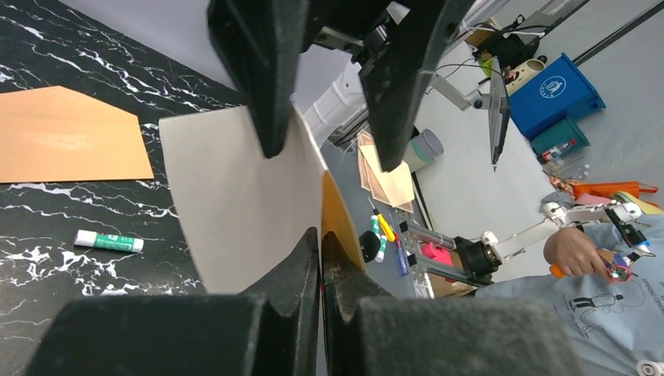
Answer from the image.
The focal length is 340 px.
I'd like the distance from the camera to the spot at (590,182).
Options: 22 cm | 211 cm | 47 cm | 99 cm

211 cm

Find the depth of the spot at (565,81).
Options: 120 cm | 219 cm

219 cm

What's the distance to the spot at (76,186) from the camera position?
Options: 434 cm | 49 cm | 101 cm | 209 cm

49 cm

Is the distance from the camera to the spot at (594,143) greater than the distance to the spot at (449,30)?
Options: Yes | No

Yes

Can you tell how far the spot at (579,167) is from the camera?
Options: 101 cm | 48 cm | 215 cm | 23 cm

215 cm

Please give distance of the spot at (594,143) from the spot at (579,167).
Options: 18 cm | 11 cm

18 cm

Is distance camera to the spot at (603,168) smaller than 300 cm?
Options: Yes | No

Yes

